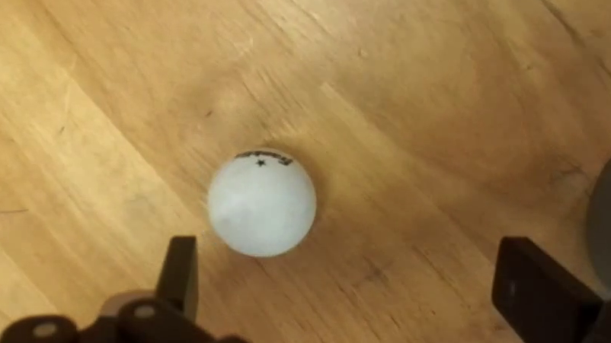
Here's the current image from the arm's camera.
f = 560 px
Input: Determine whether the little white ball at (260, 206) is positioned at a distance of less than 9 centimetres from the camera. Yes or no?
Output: no
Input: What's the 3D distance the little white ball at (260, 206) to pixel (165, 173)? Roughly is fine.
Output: 6 centimetres
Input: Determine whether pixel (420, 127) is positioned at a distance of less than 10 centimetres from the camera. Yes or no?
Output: no
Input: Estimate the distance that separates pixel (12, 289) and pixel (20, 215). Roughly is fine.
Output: 3 centimetres
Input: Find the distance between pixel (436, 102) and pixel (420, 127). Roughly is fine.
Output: 1 centimetre
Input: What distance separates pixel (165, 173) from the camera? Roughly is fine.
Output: 22 centimetres
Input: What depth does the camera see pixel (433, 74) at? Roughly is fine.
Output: 22 centimetres
